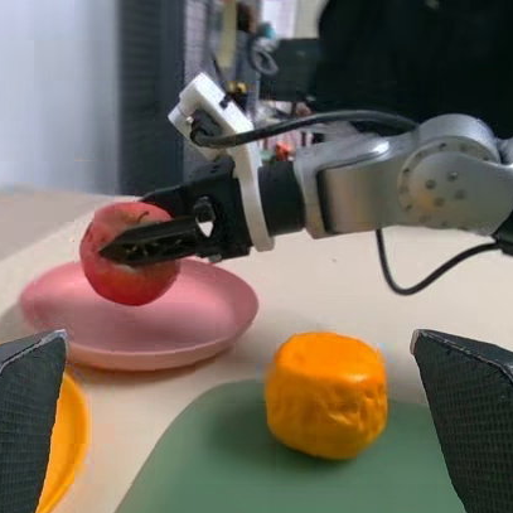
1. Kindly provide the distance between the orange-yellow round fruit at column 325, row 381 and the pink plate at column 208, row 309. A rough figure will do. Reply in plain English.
The Euclidean distance from the orange-yellow round fruit at column 325, row 381 to the pink plate at column 208, row 309 measures 185 mm.
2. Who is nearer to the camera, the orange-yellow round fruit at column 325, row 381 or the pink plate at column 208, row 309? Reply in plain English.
In this photo, of the orange-yellow round fruit at column 325, row 381 and the pink plate at column 208, row 309, the one closer to the camera is the orange-yellow round fruit.
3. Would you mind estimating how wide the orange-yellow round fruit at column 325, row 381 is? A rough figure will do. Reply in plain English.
A gripper closing on the orange-yellow round fruit at column 325, row 381 needs an opening of about 63 mm.
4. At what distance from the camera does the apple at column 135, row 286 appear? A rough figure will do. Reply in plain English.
In this image, the depth of the apple at column 135, row 286 is roughly 349 mm.
